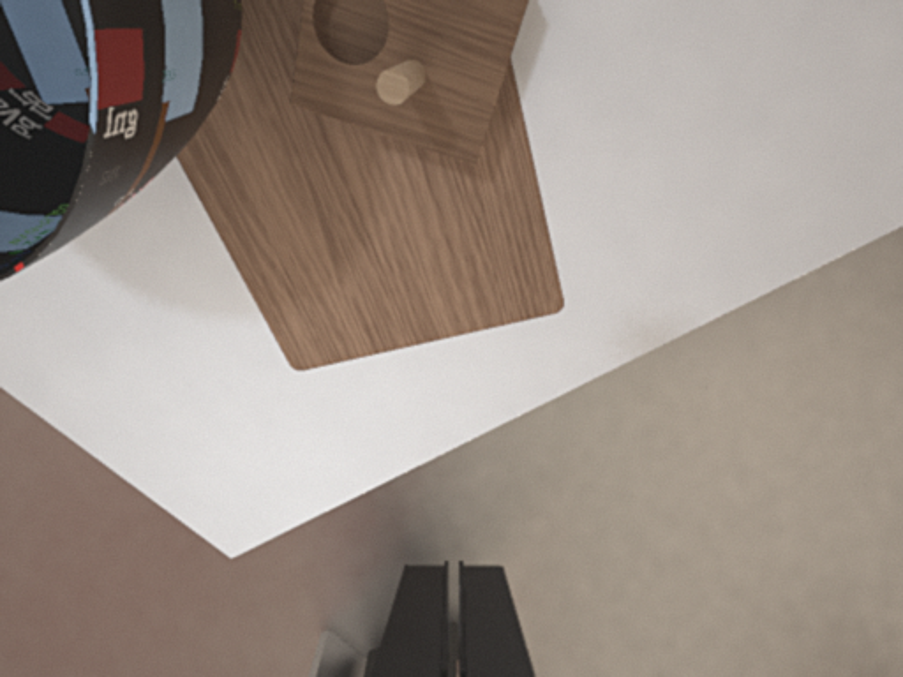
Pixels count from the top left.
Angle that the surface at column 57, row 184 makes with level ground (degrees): 78
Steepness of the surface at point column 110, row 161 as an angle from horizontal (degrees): 88
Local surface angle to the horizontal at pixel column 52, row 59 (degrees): 0
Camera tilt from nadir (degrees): 31
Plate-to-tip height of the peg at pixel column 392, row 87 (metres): 0.06
